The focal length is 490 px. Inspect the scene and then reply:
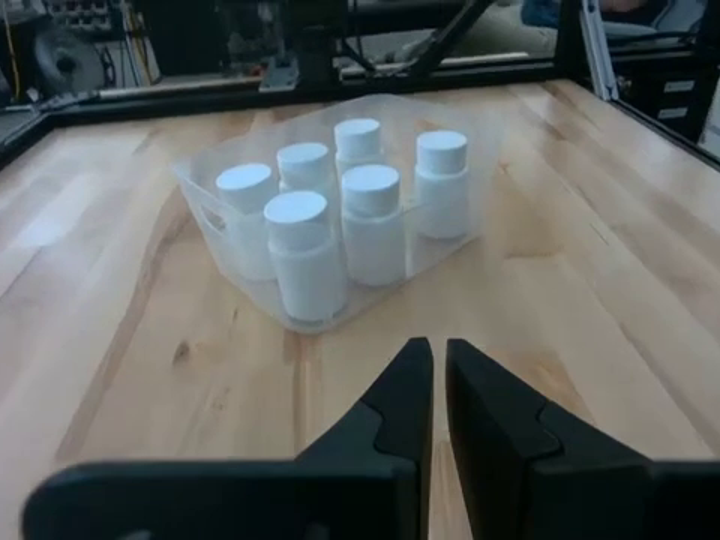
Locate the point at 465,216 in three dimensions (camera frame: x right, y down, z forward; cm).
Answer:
(7.9, -4.0, 35.7)

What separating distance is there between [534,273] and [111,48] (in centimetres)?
411.1

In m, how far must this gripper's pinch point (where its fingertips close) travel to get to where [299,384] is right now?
0.176

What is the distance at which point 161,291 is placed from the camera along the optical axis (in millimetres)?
358

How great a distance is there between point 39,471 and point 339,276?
0.179 meters

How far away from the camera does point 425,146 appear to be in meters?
0.332

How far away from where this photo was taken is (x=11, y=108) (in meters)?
3.488

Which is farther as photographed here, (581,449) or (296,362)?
(296,362)

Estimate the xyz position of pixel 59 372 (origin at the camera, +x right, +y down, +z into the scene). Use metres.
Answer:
(-0.179, 0.062, 0.301)

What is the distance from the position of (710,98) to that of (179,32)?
339.7 centimetres

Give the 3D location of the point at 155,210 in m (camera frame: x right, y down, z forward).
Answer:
(-0.190, -0.055, 0.466)

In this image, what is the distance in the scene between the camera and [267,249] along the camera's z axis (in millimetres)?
295

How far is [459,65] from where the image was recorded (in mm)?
722

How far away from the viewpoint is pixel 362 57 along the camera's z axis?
2.310 feet

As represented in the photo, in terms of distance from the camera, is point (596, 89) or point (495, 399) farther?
point (596, 89)

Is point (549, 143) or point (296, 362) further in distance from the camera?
point (549, 143)

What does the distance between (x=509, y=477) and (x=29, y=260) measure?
45.6cm

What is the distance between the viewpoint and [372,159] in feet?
1.061

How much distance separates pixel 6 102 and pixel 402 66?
3893 mm

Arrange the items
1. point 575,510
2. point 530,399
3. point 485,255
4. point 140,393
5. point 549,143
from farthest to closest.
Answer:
point 549,143, point 485,255, point 140,393, point 530,399, point 575,510

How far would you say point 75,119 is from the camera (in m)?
0.698

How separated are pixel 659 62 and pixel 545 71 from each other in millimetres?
164

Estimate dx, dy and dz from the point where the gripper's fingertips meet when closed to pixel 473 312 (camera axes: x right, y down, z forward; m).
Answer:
(0.054, 0.007, 0.196)

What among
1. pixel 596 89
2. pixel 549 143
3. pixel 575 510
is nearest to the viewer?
pixel 575 510

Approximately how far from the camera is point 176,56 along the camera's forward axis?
11.136 feet

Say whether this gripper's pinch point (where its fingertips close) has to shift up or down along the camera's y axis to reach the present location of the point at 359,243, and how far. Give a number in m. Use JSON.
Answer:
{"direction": "up", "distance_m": 0.036}

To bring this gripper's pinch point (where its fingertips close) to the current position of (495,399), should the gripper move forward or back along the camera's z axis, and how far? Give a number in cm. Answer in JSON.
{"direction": "back", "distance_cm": 3.5}
